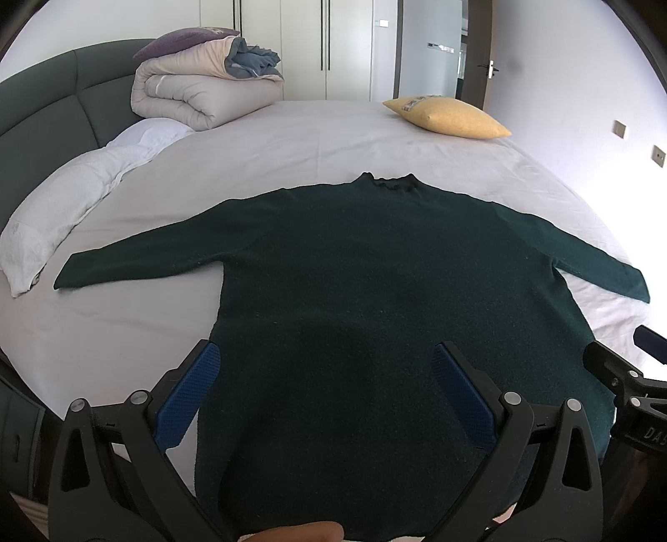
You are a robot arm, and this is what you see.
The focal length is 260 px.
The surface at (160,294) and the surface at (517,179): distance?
80.6 cm.
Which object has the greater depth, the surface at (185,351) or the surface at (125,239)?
The surface at (125,239).
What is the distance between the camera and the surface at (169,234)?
33.0 cm.
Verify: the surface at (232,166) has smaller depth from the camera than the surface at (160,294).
No.
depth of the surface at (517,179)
51.7 cm.
